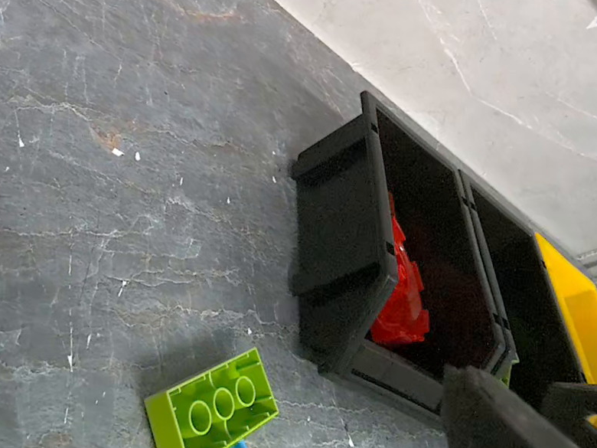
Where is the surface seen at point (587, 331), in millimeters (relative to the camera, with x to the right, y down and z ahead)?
(272, 89, 589)

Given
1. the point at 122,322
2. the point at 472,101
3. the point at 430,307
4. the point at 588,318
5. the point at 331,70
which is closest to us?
the point at 122,322

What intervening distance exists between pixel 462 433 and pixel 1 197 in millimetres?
217

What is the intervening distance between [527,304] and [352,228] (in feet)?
0.76

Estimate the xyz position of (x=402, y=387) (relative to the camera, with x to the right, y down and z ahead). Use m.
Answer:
(0.059, 0.090, 0.359)

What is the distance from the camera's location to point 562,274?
57.7 cm

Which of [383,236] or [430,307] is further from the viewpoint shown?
[430,307]

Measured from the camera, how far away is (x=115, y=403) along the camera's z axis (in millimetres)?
243

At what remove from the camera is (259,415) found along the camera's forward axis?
0.28m

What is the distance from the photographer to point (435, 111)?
0.70 meters

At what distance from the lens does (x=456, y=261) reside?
41.9cm

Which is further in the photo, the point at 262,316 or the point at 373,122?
the point at 373,122

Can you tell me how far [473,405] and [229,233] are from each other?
25.8 cm

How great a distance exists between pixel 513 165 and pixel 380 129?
0.45m

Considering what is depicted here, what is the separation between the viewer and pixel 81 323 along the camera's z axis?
0.24m

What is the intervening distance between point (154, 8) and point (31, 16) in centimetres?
10.9

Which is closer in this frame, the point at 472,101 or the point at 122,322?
the point at 122,322

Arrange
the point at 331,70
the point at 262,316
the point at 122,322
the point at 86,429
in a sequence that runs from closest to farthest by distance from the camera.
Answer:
the point at 86,429 < the point at 122,322 < the point at 262,316 < the point at 331,70

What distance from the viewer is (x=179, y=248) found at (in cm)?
30.3

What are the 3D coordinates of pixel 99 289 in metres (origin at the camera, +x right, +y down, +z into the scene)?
(-0.100, 0.030, 0.255)

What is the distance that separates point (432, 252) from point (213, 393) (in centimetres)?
23.2

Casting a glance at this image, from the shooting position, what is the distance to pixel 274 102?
0.44m

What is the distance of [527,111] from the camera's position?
2.328ft
